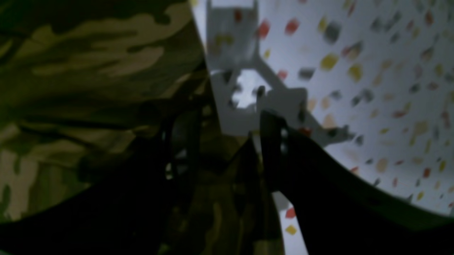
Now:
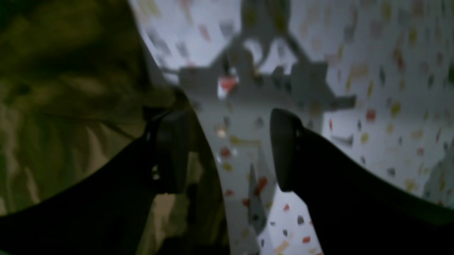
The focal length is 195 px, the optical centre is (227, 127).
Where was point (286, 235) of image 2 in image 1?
out of view
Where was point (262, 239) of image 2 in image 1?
out of view
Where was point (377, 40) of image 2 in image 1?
[435, 88]
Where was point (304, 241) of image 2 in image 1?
out of view
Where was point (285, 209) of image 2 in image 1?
out of view
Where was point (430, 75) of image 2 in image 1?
out of view
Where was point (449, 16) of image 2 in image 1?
out of view
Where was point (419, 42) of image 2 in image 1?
out of view
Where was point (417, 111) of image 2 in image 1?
out of view
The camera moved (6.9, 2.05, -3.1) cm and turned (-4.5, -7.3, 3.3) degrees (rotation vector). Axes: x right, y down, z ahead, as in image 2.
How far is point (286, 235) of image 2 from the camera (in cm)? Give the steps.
Match in image 1: out of view, so can't triangulate
Estimated depth ≈ 19.3 cm
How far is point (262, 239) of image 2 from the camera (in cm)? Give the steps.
Match in image 1: out of view, so can't triangulate
Estimated depth ≈ 19.2 cm
